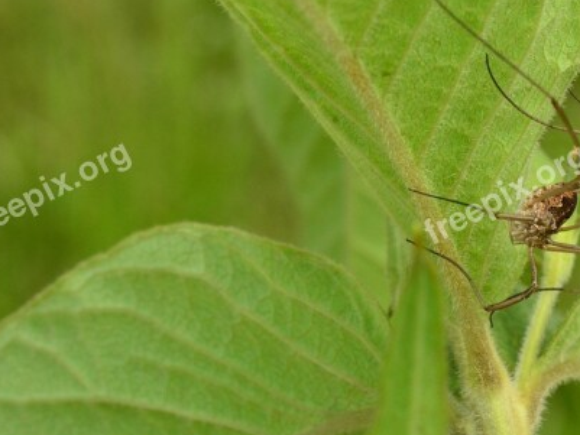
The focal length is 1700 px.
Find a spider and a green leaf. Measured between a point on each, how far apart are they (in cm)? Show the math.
Spider: pixel (561, 203), depth ≈ 15.9 cm
Green leaf: pixel (318, 179), depth ≈ 15.5 cm
Gap across the image ≈ 2.2 cm
Depth gap = 15.9 − 15.5 = 0.4 cm
Straight-line distance = √(gap across the image² + depth gap²) = √(2.2² + 0.4²) = 2.2 cm
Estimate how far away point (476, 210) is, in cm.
11.2
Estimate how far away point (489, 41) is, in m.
0.109
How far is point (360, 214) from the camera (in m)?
0.150
